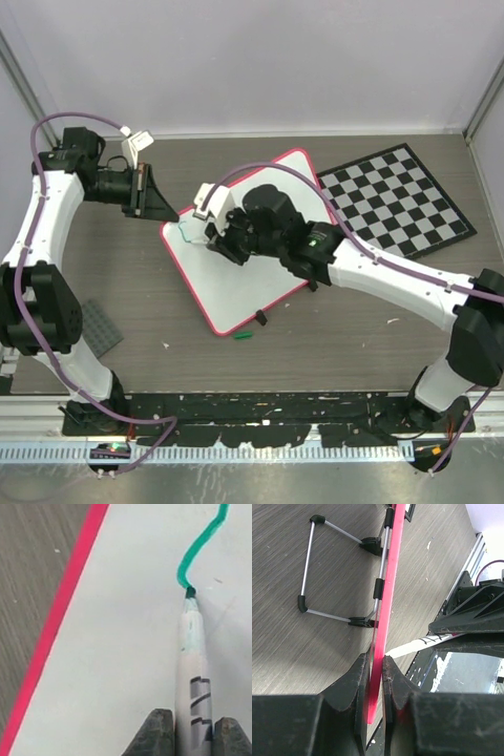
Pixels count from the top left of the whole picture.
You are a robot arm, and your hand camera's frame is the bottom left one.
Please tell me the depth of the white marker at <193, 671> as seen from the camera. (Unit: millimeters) 150 mm
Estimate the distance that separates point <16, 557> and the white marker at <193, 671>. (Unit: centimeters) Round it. 26 cm
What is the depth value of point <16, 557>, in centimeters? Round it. 39 cm
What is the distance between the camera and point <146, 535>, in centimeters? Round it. 18 cm
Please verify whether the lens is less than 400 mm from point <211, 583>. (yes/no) yes
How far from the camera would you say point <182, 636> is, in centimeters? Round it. 16 cm
